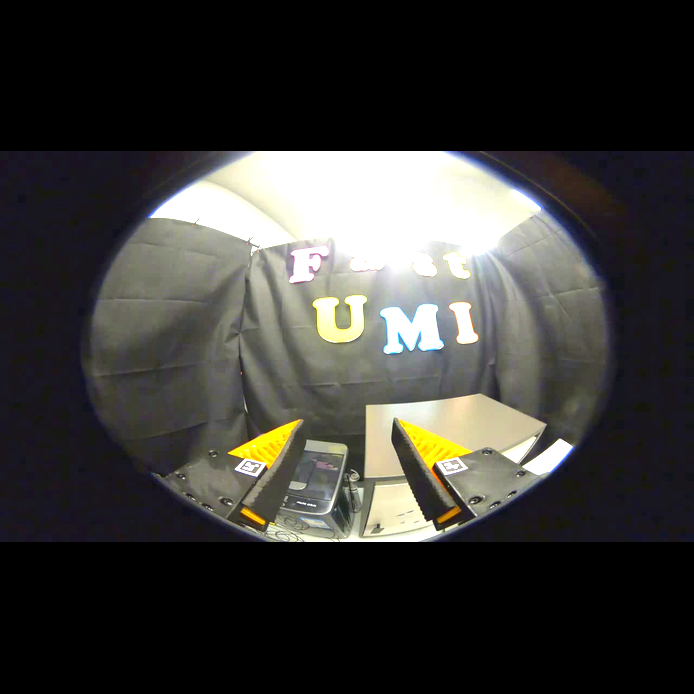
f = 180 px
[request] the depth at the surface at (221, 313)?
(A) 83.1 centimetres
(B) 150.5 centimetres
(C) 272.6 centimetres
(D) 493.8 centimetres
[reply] (A)
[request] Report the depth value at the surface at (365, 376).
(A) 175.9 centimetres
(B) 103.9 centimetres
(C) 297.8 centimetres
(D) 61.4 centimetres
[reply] (B)
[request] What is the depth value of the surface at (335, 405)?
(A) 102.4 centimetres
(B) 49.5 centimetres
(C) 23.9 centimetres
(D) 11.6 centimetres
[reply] (A)
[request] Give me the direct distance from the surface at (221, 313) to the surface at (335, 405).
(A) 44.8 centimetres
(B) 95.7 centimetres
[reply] (B)
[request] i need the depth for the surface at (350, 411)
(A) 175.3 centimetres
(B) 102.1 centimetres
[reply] (B)
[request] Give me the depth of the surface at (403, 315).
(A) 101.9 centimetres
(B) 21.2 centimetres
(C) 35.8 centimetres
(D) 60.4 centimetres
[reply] (A)
